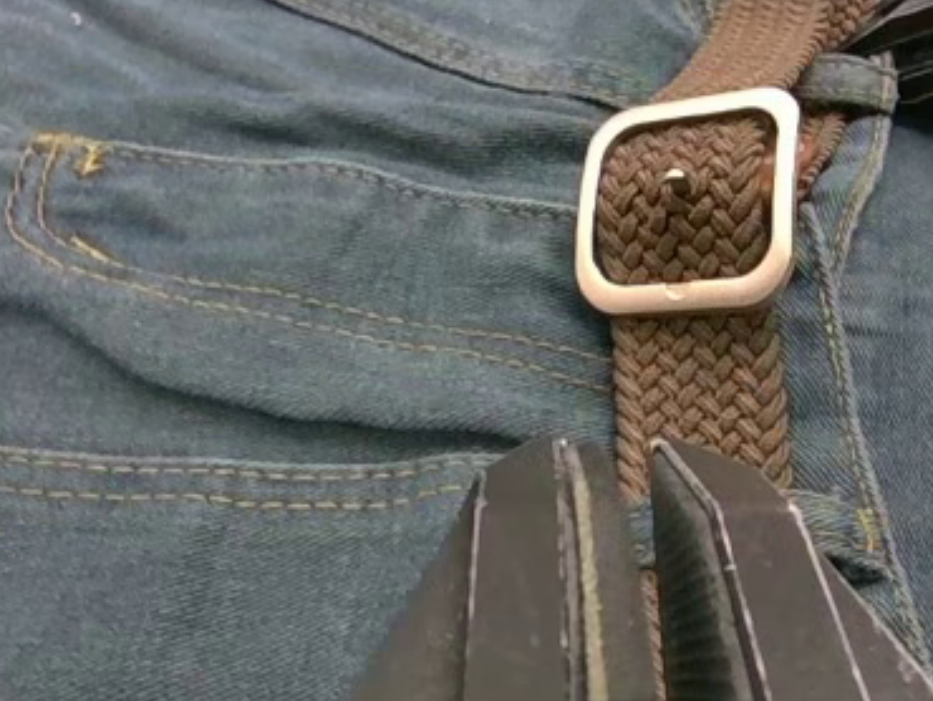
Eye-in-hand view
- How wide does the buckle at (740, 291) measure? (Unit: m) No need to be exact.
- About 0.04 meters across.
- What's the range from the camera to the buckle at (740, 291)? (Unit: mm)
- Its depth is about 188 millimeters.
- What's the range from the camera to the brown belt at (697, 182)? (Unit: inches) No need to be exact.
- Estimated at 8 inches.
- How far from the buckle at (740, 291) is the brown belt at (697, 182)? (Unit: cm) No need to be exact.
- It comes to 2 centimeters.
